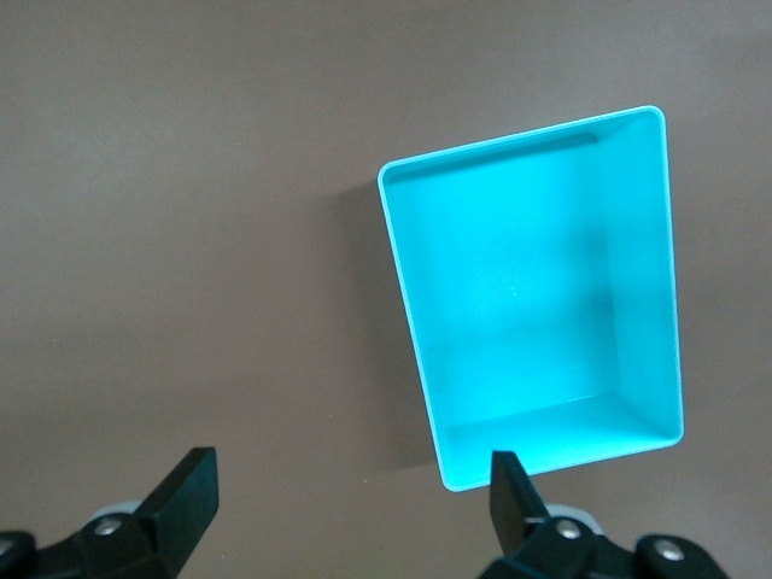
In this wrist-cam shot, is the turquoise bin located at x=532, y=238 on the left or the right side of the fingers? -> Right
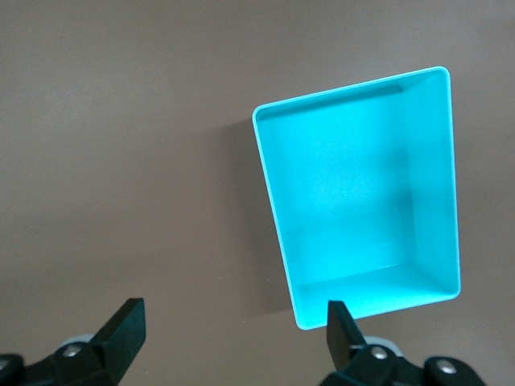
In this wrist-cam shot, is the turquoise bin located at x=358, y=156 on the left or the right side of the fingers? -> Right
